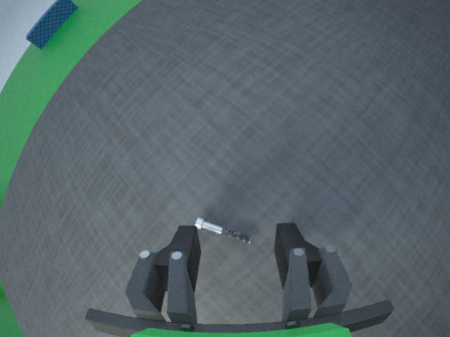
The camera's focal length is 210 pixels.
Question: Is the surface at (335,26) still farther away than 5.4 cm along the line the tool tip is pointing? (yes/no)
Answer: Yes

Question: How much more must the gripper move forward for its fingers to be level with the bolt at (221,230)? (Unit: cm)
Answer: Projected onto the approach axis, the distance from the fingertips to the bolt at (221,230) comes to 1.1 cm.

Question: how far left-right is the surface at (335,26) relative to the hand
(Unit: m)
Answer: The lateral offset of the surface at (335,26) from the gripper fingertips is 0.088 m right.

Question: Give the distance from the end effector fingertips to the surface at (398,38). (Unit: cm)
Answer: The distance from the fingertips to the surface at (398,38) is 22.6 cm.

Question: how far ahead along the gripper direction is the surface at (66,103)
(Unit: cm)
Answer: Projected onto the approach axis, the distance from the fingertips to the surface at (66,103) comes to 12.8 cm.

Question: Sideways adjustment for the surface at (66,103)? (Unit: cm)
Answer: The side offset from the fingertips to the surface at (66,103) works out to 20.1 cm left.

